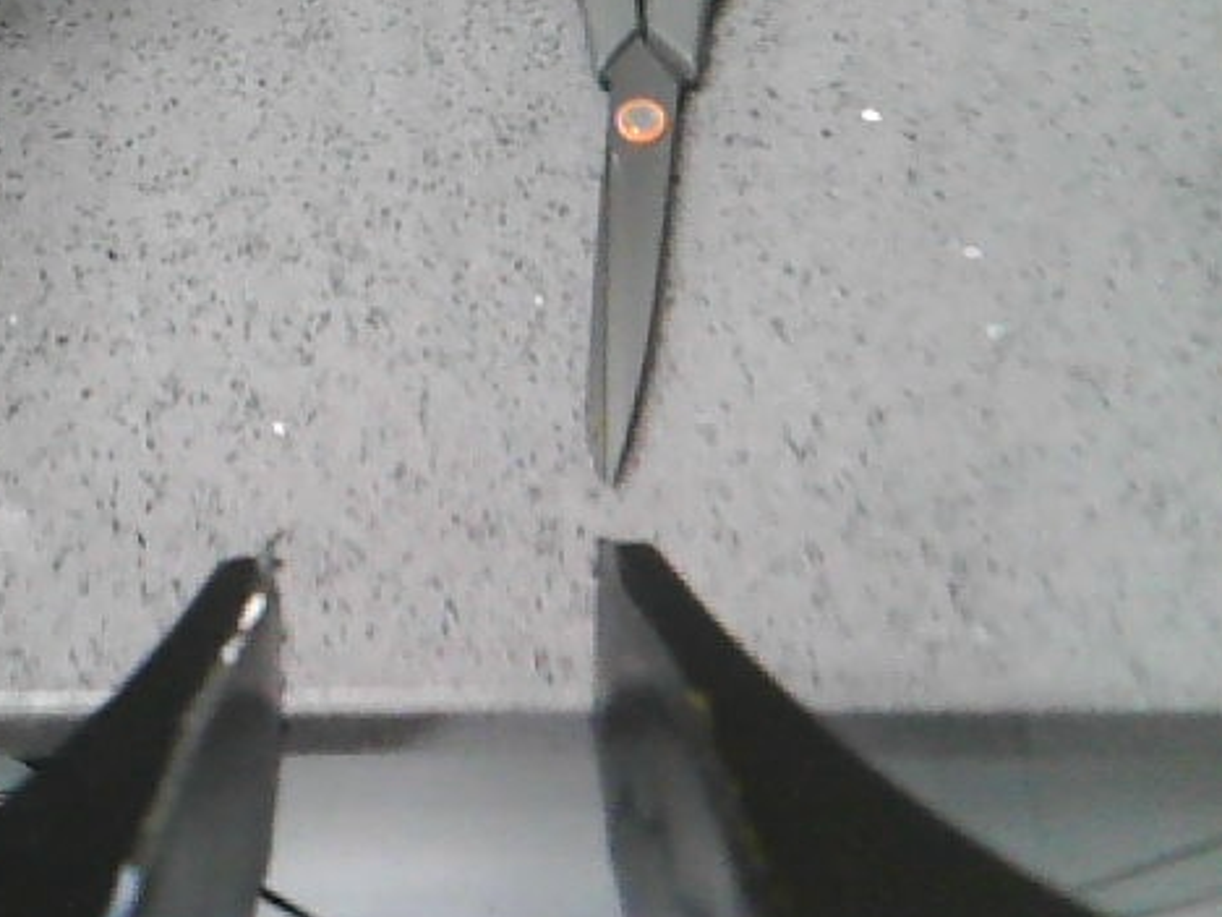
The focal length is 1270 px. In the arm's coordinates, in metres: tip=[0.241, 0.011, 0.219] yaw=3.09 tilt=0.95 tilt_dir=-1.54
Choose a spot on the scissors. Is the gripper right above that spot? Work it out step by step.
Scissors: pixel (635, 37)
Where the gripper would land: (521, 861)
Gap right in the picture ≈ 0.038 m
Gap up in the picture ≈ 0.166 m
Picture right, in the arm's axes = (cos(yaw), sin(yaw)) = (cos(3.09), sin(3.09)) = (-0.999, 0.052)
Picture up, in the arm's axes = (-sin(yaw), cos(yaw)) = (-0.052, -0.999)
Move = gap right × picture right + gap up × picture up = 0.038 × (-0.999, 0.052) + 0.166 × (-0.052, -0.999) = (-0.047, -0.164) m
Goal = tip + move = (0.241, 0.011) + (-0.047, -0.164) = (0.194, -0.153) m
Distance to move = √((-0.047)² + (-0.164)²) = 0.171 m
Lined up (within 0.02 m)? 0.171 ≥ 0.02, so no
